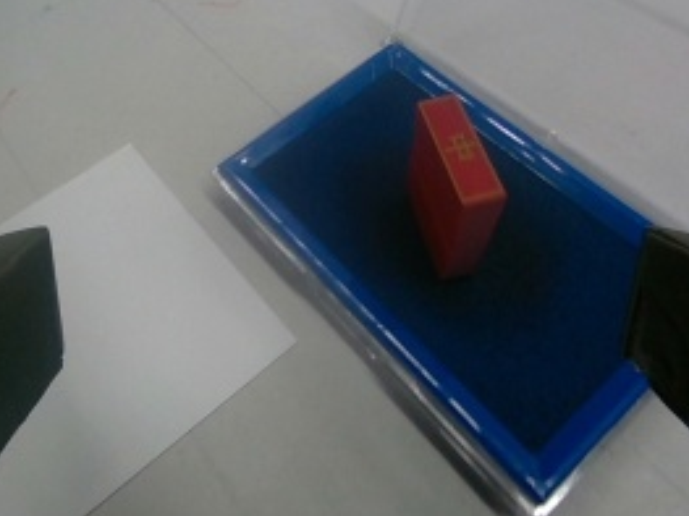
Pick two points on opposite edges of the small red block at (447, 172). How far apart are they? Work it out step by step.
Actual span ≈ 4.4 cm
Opposite edges: (419, 101), (481, 256)
Apparent span = √((481 − 419)² + (256 − 101)²) = 167 px
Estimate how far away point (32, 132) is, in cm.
23.2
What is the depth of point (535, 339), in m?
0.15
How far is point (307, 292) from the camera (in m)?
0.18
